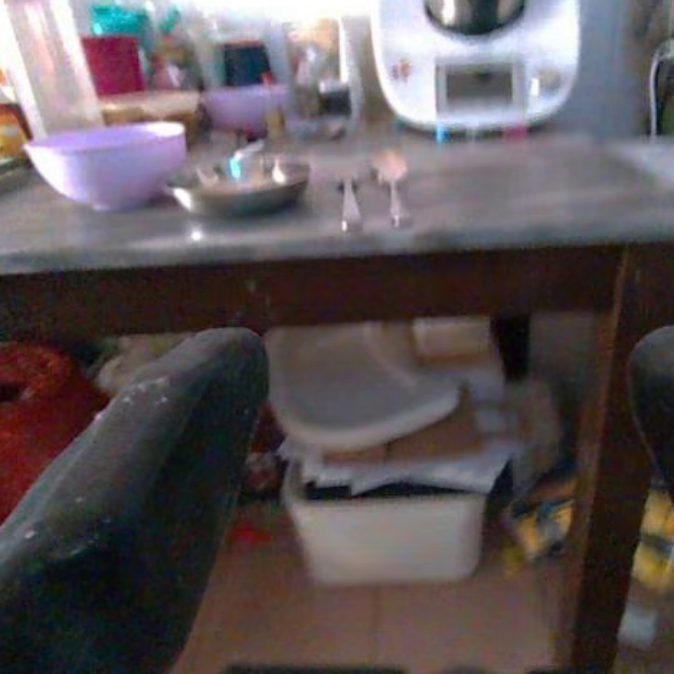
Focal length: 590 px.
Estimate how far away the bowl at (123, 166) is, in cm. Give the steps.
True size ≈ 13.1 cm
Edge pixels: (41, 175), (184, 160)
Size in pixels = √((184 − 41)² + (175 − 160)²) = 144 px
Distance = focal length × true size ÷ size in pixels = 590 × 13.1 ÷ 144 = 53.7 cm
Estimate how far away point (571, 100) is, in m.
0.809
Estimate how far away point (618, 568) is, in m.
0.668
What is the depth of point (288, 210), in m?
0.518
